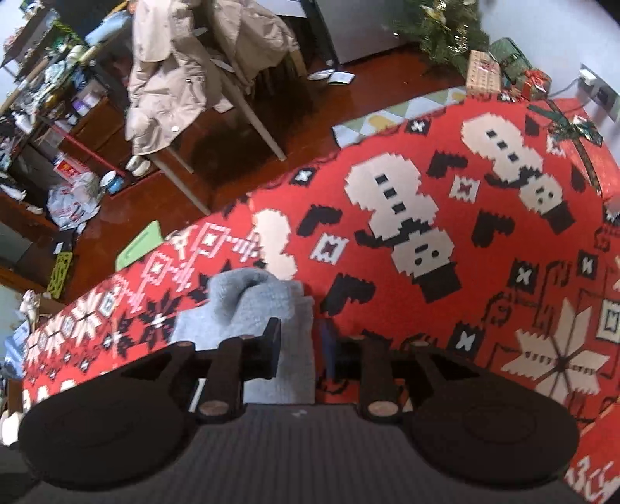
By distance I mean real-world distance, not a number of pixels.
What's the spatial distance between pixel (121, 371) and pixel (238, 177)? It comes to 1.090 m.
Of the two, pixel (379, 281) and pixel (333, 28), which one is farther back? That's pixel (333, 28).
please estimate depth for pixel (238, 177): It's about 1.083 m away.
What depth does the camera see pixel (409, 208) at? Close to 0.223 m.
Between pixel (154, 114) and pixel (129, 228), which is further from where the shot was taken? Looks like pixel (129, 228).
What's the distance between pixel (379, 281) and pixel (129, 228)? My estimate is 1.423 m.
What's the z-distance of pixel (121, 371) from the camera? 0.063 m from the camera.
